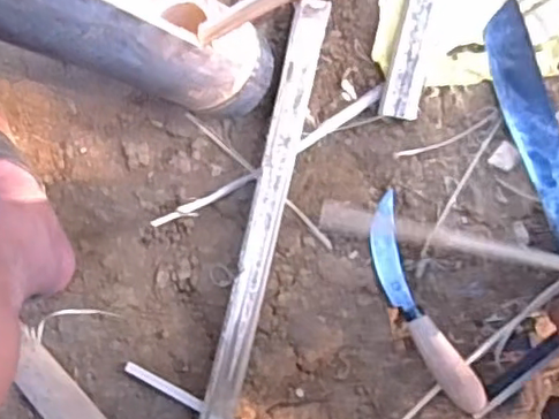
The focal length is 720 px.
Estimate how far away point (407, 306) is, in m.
0.634
